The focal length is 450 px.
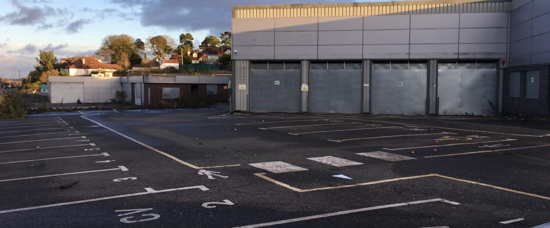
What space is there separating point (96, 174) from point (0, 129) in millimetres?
16663

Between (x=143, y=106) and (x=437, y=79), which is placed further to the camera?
(x=143, y=106)

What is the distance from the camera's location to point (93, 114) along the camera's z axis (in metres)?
35.5

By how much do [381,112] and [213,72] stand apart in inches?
1782

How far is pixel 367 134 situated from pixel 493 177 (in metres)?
8.55

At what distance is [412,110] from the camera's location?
1264 inches

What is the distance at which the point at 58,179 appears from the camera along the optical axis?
906 centimetres

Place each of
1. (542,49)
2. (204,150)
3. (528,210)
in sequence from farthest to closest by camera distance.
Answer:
1. (542,49)
2. (204,150)
3. (528,210)

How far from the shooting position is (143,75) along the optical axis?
158 feet

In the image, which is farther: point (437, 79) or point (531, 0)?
point (437, 79)

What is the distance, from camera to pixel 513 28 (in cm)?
2939

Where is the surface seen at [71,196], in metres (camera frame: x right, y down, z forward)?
(-3.46, 1.40, 7.58)

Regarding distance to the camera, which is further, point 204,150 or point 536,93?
point 536,93

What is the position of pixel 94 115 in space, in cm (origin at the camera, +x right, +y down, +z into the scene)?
(-1344, 13, 3331)

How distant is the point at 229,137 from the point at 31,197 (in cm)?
951

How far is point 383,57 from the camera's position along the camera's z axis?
104 ft

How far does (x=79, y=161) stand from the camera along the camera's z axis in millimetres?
11367

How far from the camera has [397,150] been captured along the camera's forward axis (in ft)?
42.2

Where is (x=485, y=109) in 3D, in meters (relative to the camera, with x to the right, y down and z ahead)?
(14.79, -0.33, 31.31)

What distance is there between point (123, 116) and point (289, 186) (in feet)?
86.2

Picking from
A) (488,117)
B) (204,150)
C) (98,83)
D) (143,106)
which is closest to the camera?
(204,150)

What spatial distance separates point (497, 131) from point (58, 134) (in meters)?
18.3

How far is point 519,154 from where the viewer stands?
39.3ft
